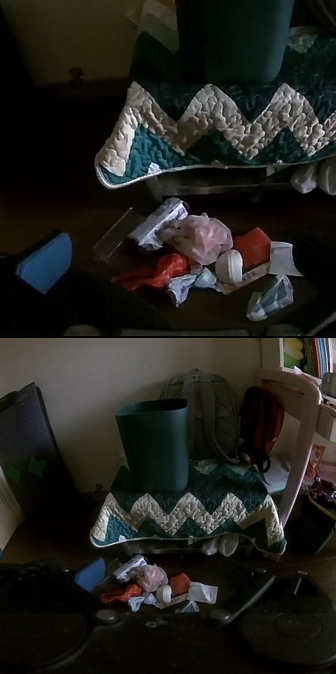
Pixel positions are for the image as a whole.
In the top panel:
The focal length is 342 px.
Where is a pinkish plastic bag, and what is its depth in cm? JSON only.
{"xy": [205, 236], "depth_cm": 76.2}
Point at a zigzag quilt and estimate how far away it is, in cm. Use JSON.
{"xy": [260, 130], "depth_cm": 65.9}
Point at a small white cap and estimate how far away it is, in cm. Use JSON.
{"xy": [229, 265], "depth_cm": 75.7}
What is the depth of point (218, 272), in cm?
76.2
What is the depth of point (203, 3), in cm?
51.6
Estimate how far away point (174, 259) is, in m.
0.754
